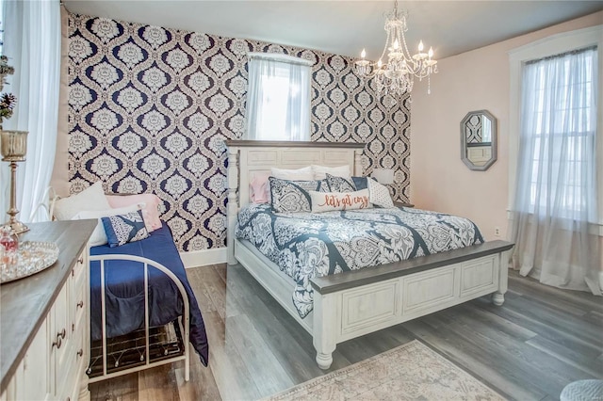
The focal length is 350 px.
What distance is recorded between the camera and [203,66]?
3.92m

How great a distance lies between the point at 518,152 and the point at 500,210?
704 millimetres

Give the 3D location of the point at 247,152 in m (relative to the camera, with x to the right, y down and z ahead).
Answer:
(-0.63, -0.55, 4.02)

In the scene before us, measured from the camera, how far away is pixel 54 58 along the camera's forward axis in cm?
261

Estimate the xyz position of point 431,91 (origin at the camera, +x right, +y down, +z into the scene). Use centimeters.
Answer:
(185, -155, 496)

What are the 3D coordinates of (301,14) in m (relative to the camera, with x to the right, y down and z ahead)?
(0.00, -1.77, 3.30)

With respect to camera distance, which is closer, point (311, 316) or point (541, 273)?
point (311, 316)

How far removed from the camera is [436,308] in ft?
8.53

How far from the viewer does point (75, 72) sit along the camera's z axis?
338cm

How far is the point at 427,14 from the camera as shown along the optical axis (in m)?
3.27

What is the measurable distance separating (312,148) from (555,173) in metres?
2.63

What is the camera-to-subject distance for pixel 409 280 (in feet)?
8.00

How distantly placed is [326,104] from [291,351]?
10.9 ft

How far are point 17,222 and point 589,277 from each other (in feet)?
14.3

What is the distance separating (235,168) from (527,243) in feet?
10.9

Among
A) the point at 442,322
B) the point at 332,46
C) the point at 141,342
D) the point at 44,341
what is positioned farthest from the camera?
the point at 332,46

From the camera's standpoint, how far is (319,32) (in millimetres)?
3783

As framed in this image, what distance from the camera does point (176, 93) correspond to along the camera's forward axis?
3.81m

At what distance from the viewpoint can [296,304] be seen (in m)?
2.31

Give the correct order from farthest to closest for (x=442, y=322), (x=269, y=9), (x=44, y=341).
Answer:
(x=269, y=9) → (x=442, y=322) → (x=44, y=341)

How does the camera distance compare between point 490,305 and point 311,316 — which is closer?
point 311,316

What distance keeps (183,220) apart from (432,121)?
3.64m

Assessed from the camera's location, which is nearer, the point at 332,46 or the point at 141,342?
the point at 141,342
